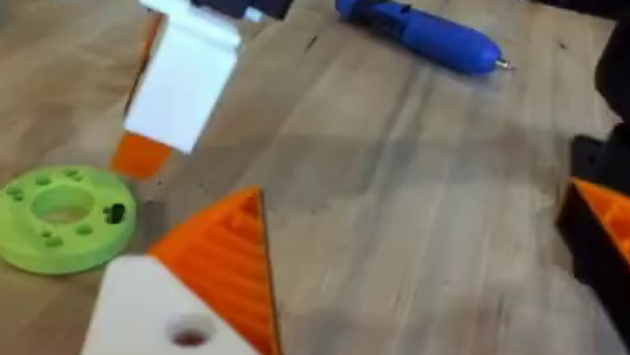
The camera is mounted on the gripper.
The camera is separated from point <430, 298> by 39.8cm.
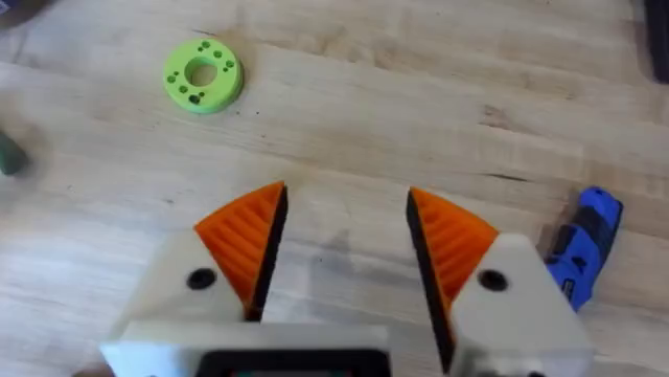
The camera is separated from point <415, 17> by 48.8cm.
